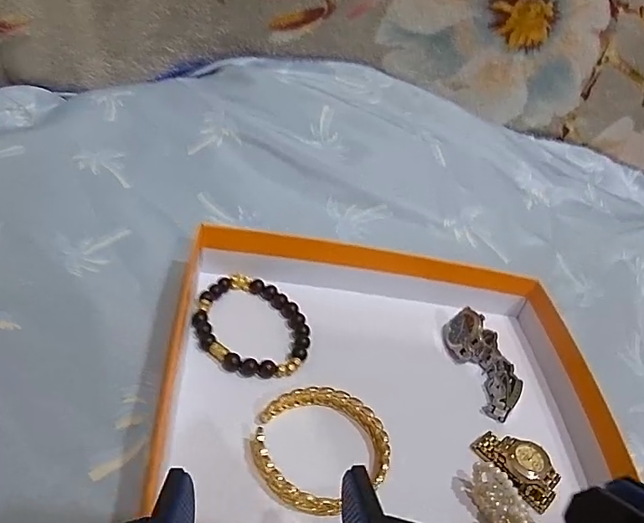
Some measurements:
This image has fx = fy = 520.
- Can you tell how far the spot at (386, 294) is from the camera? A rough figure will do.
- 30 centimeters, roughly.
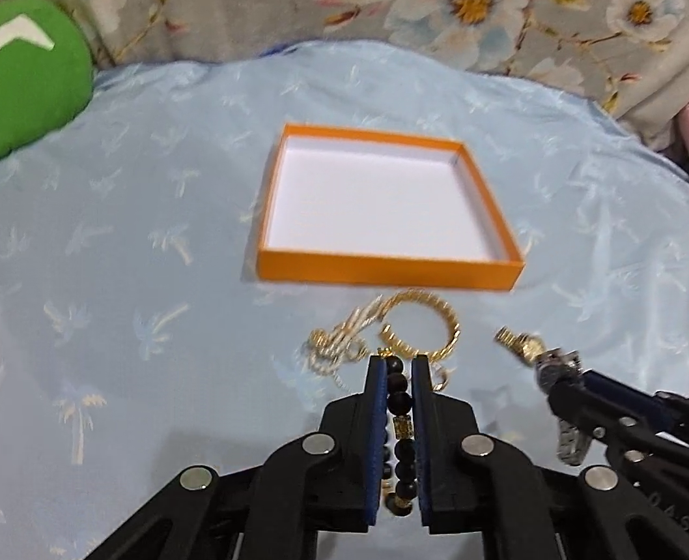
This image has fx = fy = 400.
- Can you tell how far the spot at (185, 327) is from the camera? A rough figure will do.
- 26 centimeters, roughly.
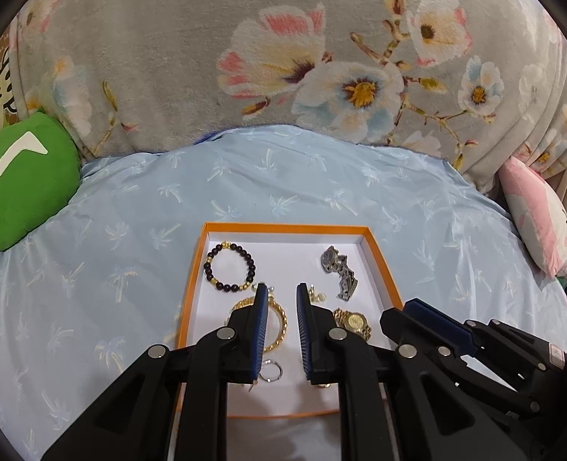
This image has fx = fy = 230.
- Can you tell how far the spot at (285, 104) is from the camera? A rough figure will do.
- 38 centimeters, roughly.
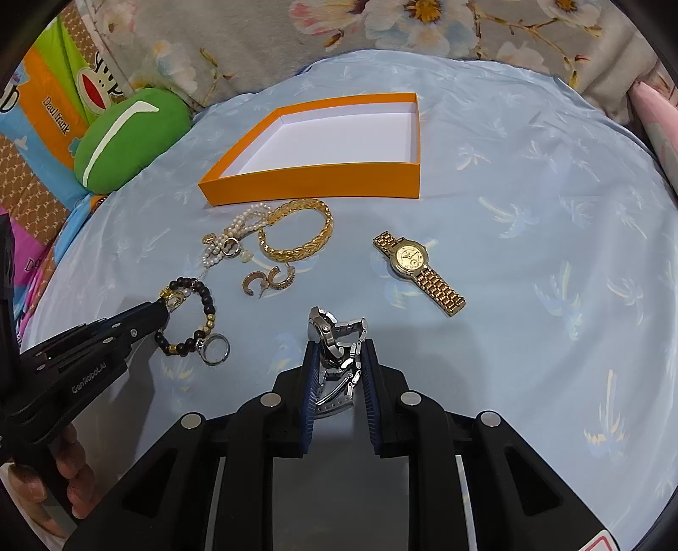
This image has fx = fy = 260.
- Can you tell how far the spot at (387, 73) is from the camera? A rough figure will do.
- 34 centimeters, roughly.
